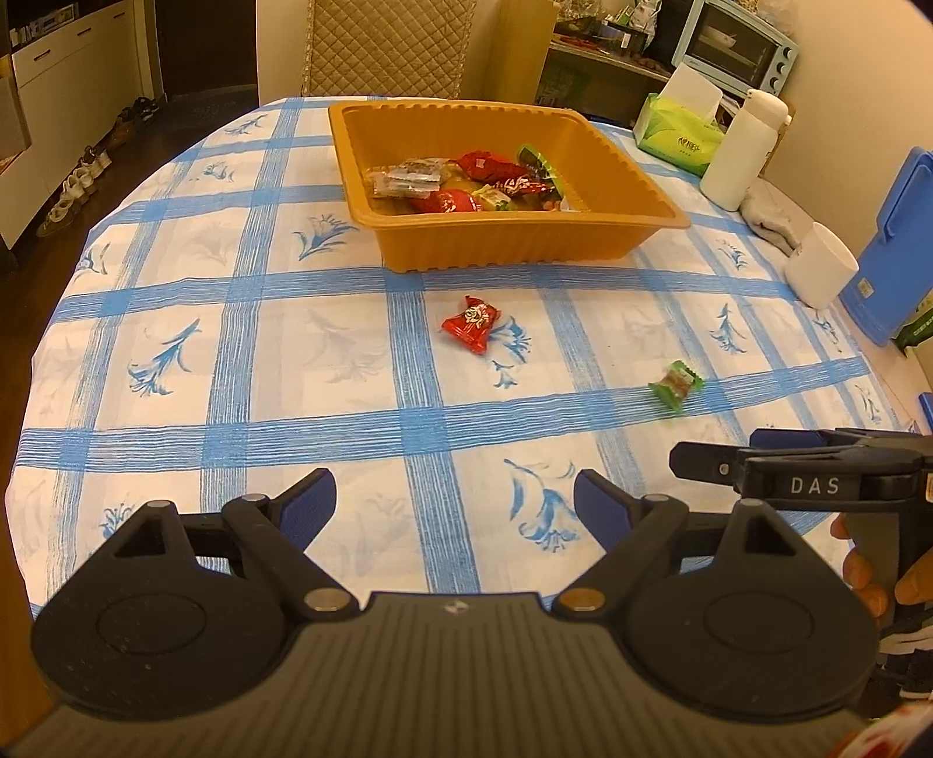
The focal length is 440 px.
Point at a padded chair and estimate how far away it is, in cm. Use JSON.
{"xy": [386, 46], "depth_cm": 89.5}
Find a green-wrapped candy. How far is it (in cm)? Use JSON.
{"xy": [676, 385], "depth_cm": 27.5}
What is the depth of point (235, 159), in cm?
38.1
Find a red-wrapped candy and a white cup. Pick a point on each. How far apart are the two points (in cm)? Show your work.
Red-wrapped candy: at (471, 324), depth ≈ 27.5 cm
White cup: at (818, 265), depth ≈ 37.2 cm
Difference across the image ≈ 43.3 cm
Depth difference = 37.2 − 27.5 = 9.7 cm
Total distance = √(difference across the image² + depth difference²) = √(43.3² + 9.7²) = 44.4 cm
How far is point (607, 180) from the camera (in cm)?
38.7
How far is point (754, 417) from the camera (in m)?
0.290
